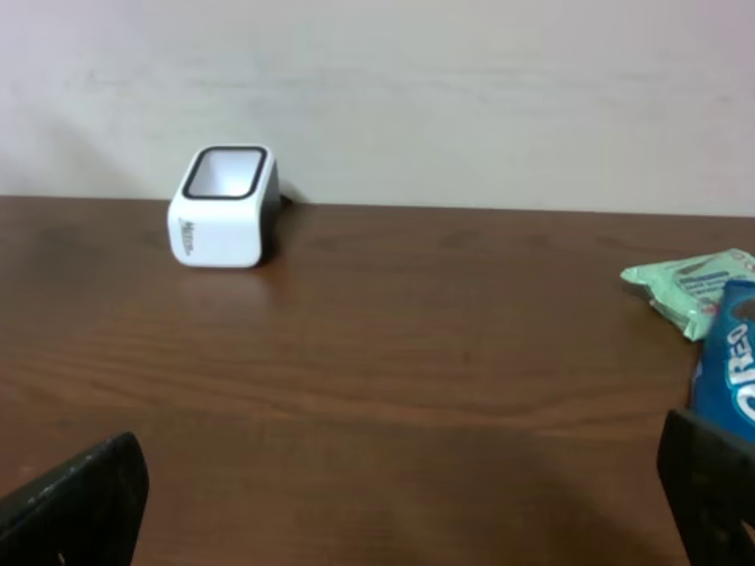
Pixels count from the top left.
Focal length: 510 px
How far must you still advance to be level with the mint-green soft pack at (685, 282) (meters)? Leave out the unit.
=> 0.300
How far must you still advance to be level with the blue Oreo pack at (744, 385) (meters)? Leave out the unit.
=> 0.179
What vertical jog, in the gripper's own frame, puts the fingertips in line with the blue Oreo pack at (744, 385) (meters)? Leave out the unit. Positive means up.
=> -0.112
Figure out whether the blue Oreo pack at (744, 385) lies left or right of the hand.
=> right
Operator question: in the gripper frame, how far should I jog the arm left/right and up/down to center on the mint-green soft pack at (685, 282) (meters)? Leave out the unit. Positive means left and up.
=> -0.236, -0.099
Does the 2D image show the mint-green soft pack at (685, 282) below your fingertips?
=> no
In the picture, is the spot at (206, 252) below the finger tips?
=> no
